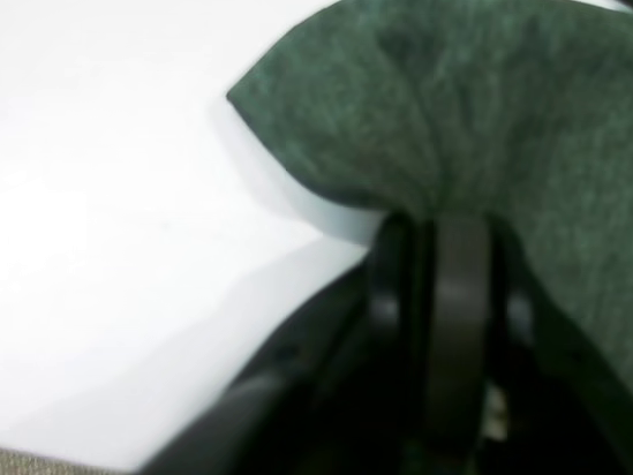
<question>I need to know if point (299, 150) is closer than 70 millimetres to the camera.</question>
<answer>No</answer>
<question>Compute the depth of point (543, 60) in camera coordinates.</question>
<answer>Approx. 132 millimetres</answer>
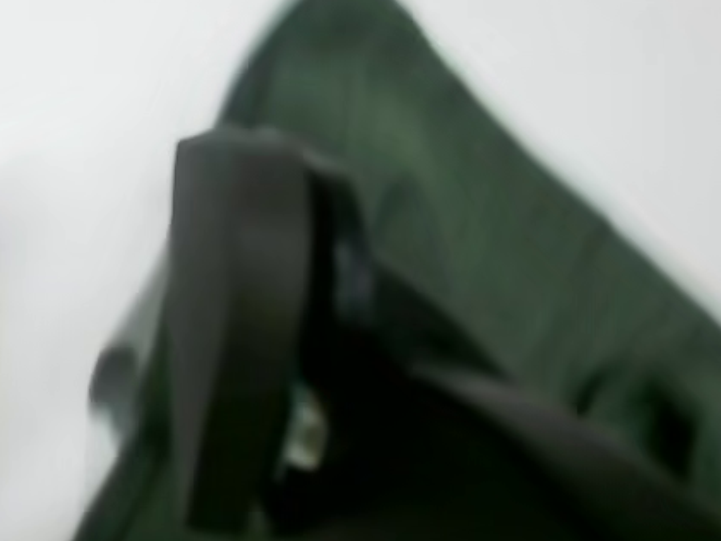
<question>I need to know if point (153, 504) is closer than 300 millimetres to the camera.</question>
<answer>Yes</answer>
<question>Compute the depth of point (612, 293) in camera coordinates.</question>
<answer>Approx. 217 millimetres</answer>
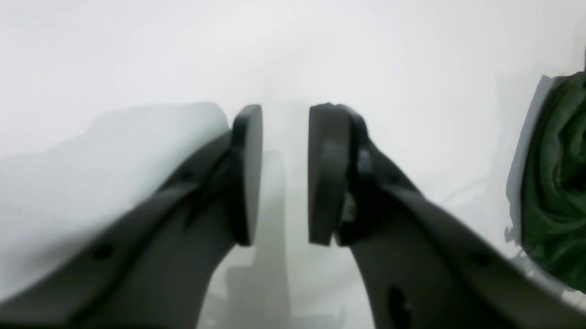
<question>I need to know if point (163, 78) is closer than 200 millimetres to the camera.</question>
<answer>Yes</answer>
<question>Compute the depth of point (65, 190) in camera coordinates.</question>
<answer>Approx. 126 millimetres</answer>
